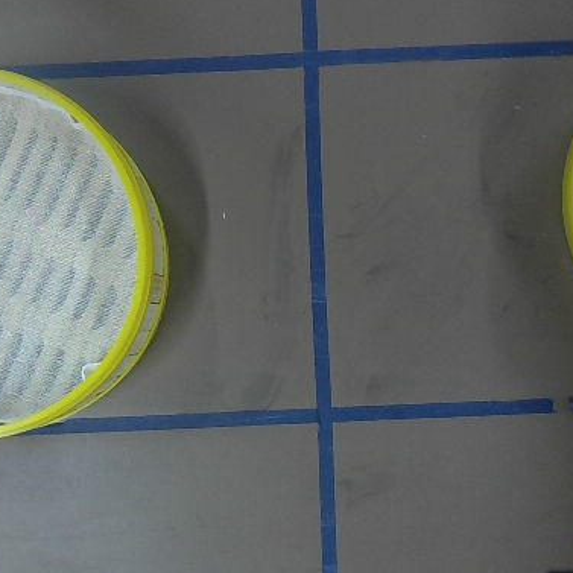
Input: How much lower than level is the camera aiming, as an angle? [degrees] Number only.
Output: 88
